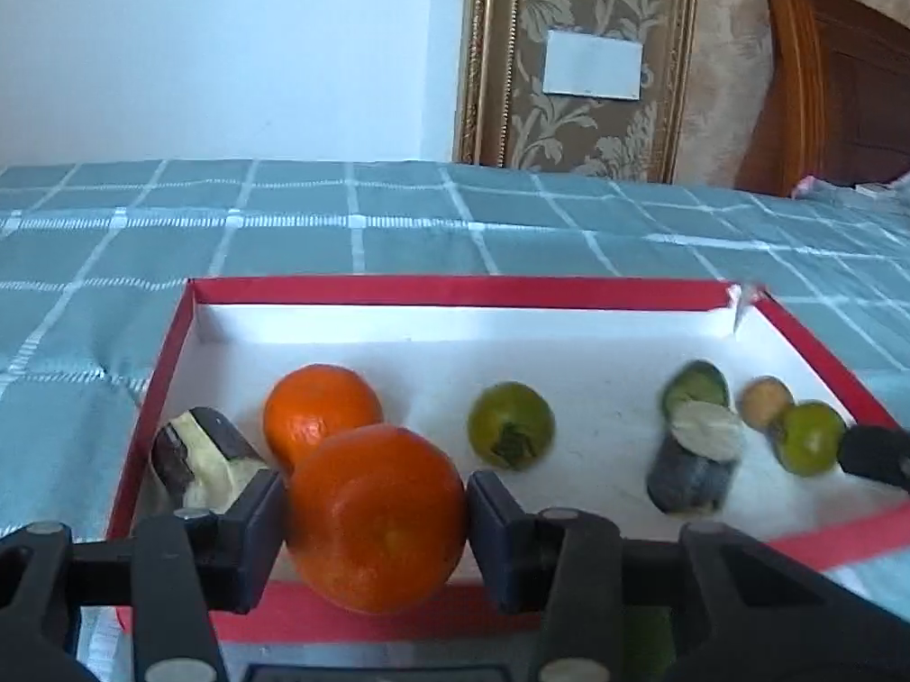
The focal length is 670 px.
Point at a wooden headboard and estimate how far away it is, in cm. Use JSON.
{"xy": [864, 102], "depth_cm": 105.2}
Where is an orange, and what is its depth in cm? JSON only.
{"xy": [374, 500], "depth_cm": 12.7}
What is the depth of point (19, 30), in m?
0.685
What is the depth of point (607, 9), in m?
0.841
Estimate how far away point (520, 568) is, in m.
0.101
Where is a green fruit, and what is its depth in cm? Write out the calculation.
Location: (509, 423)
Endpoints: (472, 406), (549, 445)
Size in the image = √((549 - 472)² + (445 - 406)²) = 86 px
True size ≈ 3.3 cm
Depth = focal length × true size / size in the image = 670 × 3.3 / 86 = 25.7 cm
